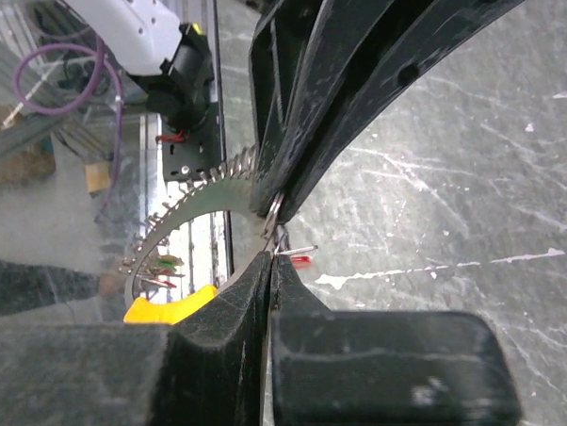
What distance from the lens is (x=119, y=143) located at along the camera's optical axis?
528 millimetres

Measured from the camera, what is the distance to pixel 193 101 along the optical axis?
43.1 cm

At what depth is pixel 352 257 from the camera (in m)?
0.481

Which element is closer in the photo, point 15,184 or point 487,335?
point 487,335

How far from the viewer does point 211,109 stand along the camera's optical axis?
1.743 ft

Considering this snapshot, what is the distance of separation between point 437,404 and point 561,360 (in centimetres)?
55.4

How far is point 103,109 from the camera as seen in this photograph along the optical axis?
54.4 cm

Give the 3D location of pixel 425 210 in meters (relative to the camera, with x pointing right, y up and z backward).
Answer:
(0.190, 0.003, -0.494)

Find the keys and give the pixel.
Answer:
[182, 213]

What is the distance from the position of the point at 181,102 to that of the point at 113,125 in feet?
0.559

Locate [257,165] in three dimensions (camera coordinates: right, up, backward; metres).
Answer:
(-0.012, 0.022, -0.168)

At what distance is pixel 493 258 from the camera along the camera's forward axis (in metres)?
0.476

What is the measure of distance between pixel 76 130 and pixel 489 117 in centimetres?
59.8

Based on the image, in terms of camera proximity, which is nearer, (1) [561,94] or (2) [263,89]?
(2) [263,89]

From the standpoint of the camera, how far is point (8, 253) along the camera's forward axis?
1.639 ft

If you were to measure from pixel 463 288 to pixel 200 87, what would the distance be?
0.410 metres

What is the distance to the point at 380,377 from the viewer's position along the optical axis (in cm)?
3.1

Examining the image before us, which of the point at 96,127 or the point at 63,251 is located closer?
the point at 63,251
